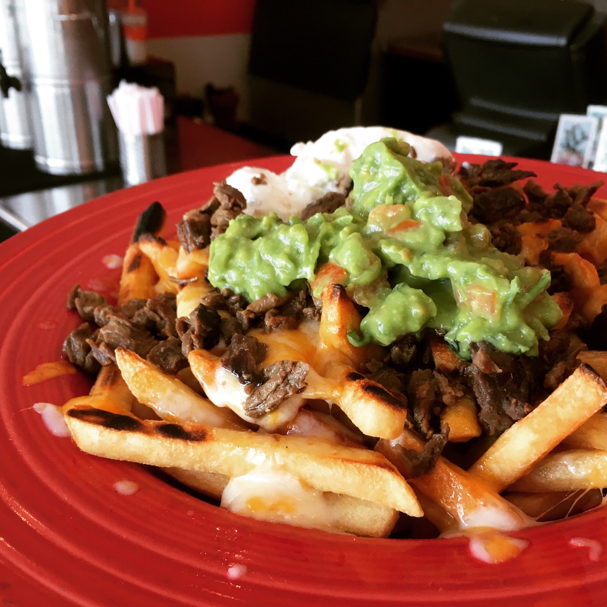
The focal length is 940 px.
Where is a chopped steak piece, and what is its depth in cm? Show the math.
Position in the image: (502, 386)
Endpoints: (495, 348), (507, 428)
Apparent span = sqrt((507 - 495)**2 + (428 - 348)**2) = 81 px
Real span ~ 2.1 cm
Depth = focal length * real span / apparent span = 940 * 2.1 / 81 = 24.4 cm
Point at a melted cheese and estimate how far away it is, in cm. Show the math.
Position in the image: (278, 499)
Endpoints: (226, 485), (337, 515)
Apparent span = sqrt((337 - 226)**2 + (515 - 485)**2) = 115 px
Real span ~ 2.9 cm
Depth = focal length * real span / apparent span = 940 * 2.9 / 115 = 23.7 cm
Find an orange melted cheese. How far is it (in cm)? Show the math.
Position in the image: (48, 372)
Endpoints: (21, 380), (74, 366)
Apparent span = sqrt((74 - 21)**2 + (380 - 366)**2) = 55 px
Real span ~ 1.6 cm
Depth = focal length * real span / apparent span = 940 * 1.6 / 55 = 27.3 cm
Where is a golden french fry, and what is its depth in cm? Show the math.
Position in the image: (241, 453)
Endpoints: (66, 422), (411, 490)
Apparent span = sqrt((411 - 66)**2 + (490 - 422)**2) = 352 px
Real span ~ 8.8 cm
Depth = focal length * real span / apparent span = 940 * 8.8 / 352 = 23.5 cm
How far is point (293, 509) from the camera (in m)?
0.232
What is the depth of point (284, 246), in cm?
26.7
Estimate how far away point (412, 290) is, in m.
0.250
